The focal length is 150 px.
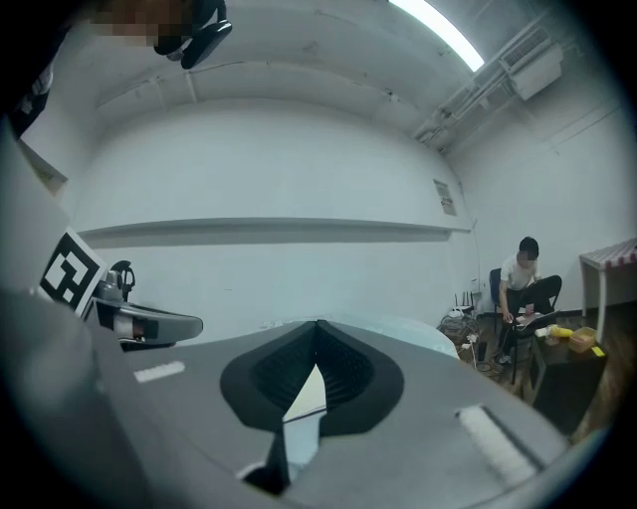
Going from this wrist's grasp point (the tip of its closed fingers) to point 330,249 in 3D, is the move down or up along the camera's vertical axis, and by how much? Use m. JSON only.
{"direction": "up", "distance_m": 0.066}

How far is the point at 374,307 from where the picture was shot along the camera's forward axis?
1.238 meters

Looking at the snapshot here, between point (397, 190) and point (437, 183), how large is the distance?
0.931 meters

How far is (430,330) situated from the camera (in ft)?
1.745

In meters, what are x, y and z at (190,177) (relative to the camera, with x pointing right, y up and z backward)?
(-1.029, 0.587, -0.916)

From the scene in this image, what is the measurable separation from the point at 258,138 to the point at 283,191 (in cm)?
62.7

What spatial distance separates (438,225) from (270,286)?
74.76 inches

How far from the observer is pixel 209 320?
0.907 m

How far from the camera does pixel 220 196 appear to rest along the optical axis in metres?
0.958

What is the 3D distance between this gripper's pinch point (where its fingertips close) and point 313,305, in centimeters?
107.8

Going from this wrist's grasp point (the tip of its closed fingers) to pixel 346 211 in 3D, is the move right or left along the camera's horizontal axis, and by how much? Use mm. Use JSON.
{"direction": "right", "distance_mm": 233}

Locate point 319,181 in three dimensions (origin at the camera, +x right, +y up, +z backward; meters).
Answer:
(0.008, 0.574, -1.182)

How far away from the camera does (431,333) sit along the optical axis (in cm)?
50.2

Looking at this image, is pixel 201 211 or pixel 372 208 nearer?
pixel 201 211

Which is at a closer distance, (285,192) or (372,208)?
(285,192)

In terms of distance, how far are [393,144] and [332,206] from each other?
54.36 inches

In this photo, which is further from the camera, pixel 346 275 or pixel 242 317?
pixel 346 275

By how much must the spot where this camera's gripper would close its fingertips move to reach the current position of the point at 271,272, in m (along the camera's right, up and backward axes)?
(-0.354, -0.116, -0.991)

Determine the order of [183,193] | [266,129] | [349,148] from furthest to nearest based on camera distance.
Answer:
1. [349,148]
2. [266,129]
3. [183,193]

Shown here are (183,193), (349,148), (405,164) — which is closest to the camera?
(183,193)

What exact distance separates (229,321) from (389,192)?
1.795 meters

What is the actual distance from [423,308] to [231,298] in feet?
6.004

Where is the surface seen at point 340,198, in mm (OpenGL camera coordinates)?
(181, 433, -1198)

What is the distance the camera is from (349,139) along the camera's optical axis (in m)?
1.387

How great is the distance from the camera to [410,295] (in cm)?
135.9

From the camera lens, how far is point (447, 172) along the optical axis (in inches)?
73.11

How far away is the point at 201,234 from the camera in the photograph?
1019 millimetres
